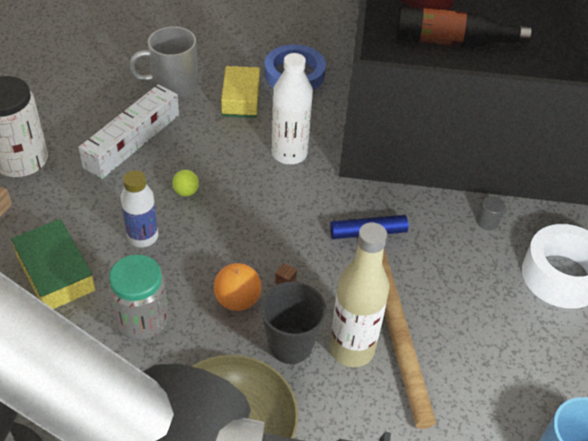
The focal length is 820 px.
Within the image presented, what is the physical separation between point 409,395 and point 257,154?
47.8 centimetres

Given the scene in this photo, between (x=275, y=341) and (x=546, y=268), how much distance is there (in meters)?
0.385

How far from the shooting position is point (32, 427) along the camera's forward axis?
977 mm

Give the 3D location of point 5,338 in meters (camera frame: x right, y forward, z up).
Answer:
(-0.214, 0.598, -0.088)

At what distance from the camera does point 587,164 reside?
1201mm

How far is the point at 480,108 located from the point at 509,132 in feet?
0.199

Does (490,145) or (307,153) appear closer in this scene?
(490,145)

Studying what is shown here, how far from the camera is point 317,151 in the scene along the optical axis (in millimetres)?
1315

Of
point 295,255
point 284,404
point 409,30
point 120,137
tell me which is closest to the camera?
point 284,404

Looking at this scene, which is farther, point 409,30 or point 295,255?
point 409,30

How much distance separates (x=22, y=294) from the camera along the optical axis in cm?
62.4

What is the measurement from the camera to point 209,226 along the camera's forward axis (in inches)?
47.26

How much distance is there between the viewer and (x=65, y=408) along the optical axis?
0.619m

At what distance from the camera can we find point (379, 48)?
149.4 cm

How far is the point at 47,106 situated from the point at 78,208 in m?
0.246

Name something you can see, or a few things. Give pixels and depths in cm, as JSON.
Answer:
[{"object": "hammer", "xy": [396, 319], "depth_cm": 107.7}, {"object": "cube", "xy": [285, 274], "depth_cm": 112.1}, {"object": "sponge", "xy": [53, 264], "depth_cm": 109.1}]

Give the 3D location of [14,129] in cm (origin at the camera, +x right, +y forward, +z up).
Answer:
(-40.8, 117.2, 13.2)

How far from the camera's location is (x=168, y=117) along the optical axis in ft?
4.375
